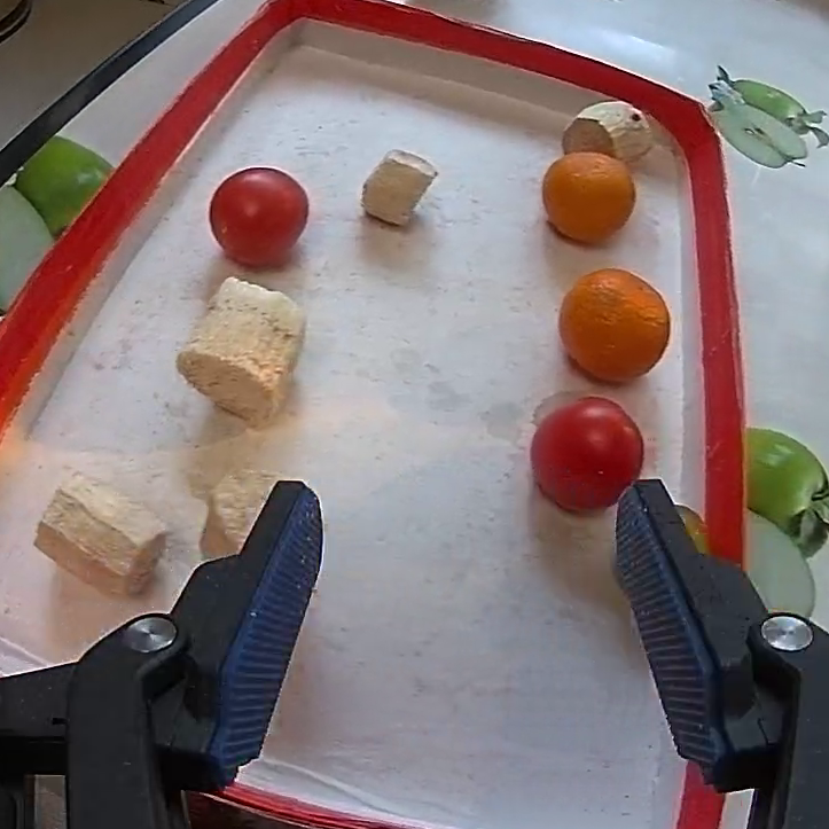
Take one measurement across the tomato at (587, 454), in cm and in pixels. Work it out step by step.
Real size ≈ 3.1 cm
Opposite edges: (535, 481), (638, 429)
Apparent size = sqrt((638 - 535)^2 + (481 - 429)^2) = 115 px
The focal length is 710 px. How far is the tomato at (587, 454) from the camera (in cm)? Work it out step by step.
Distance = focal length * real size / apparent size = 710 * 3.1 / 115 = 19.1 cm
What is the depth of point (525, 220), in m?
0.27
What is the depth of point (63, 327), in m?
0.18
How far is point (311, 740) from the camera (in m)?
0.14
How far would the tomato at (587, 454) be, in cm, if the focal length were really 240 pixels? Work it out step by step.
Distance = focal length * real size / apparent size = 240 * 3.1 / 115 = 6.5 cm
